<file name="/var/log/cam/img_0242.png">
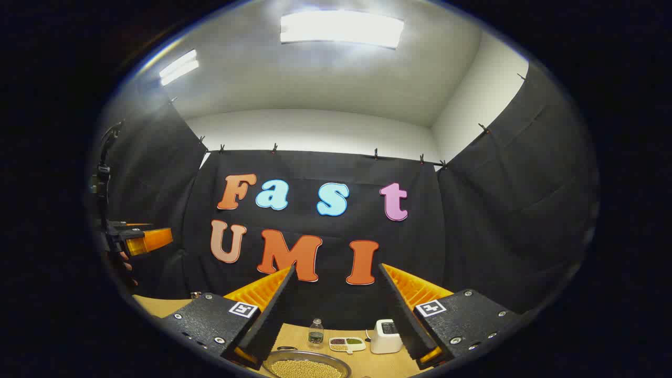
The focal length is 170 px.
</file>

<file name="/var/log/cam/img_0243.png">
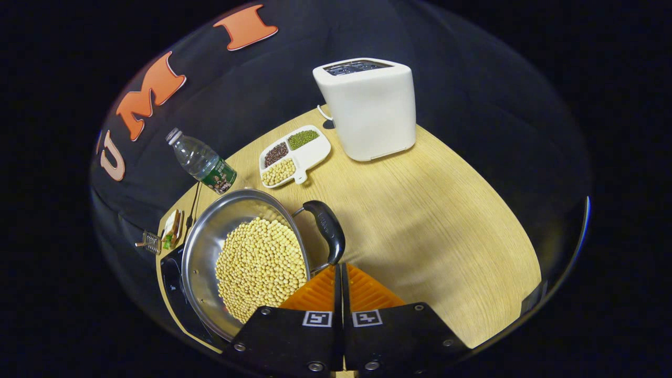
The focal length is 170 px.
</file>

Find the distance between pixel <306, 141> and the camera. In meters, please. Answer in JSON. {"answer_m": 0.36}
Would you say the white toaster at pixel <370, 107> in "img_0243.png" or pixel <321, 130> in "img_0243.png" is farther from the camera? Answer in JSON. {"answer": "pixel <321, 130> in \"img_0243.png\""}
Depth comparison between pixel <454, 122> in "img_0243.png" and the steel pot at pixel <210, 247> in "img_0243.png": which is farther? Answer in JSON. {"answer": "pixel <454, 122> in \"img_0243.png\""}
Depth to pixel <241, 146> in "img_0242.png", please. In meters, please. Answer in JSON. {"answer_m": 1.97}
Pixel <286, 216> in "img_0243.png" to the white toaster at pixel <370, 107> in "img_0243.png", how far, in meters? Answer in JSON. {"answer_m": 0.18}
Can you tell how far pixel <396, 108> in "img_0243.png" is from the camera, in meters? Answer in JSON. {"answer_m": 0.19}
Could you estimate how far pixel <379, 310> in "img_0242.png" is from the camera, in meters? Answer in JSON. {"answer_m": 0.78}
